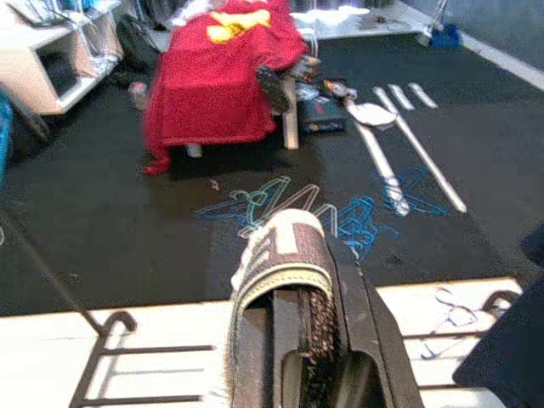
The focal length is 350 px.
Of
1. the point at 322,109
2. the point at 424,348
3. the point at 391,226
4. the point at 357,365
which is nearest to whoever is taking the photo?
the point at 357,365

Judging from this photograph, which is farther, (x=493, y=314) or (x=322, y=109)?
(x=322, y=109)

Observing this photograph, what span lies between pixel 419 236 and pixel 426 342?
1.180 ft

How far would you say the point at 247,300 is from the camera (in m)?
0.073

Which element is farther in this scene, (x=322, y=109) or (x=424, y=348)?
(x=322, y=109)

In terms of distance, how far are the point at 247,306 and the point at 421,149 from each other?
156.4 cm

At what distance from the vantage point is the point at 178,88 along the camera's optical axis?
1.204 metres

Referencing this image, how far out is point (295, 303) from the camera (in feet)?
0.229

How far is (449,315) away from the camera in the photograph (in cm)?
89.4

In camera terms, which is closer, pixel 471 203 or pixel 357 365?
pixel 357 365

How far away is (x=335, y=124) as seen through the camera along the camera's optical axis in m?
1.612

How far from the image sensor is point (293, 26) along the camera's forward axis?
1438 mm

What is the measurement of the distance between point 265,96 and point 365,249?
585 millimetres

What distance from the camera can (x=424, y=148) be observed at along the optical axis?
1.482 meters

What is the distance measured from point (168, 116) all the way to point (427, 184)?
3.212 ft

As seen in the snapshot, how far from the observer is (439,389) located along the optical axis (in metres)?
0.742

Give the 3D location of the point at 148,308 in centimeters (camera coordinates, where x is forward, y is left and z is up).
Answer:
(96.7, 34.5, -29.9)

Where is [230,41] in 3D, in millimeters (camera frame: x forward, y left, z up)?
(1266, 151, 587)

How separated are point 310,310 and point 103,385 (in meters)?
0.957

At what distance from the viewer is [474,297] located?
0.928 m

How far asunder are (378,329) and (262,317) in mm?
24

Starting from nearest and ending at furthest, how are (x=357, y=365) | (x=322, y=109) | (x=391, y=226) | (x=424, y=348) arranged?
(x=357, y=365) < (x=424, y=348) < (x=391, y=226) < (x=322, y=109)

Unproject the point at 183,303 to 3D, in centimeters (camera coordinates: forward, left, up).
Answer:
(97.1, 24.9, -28.4)
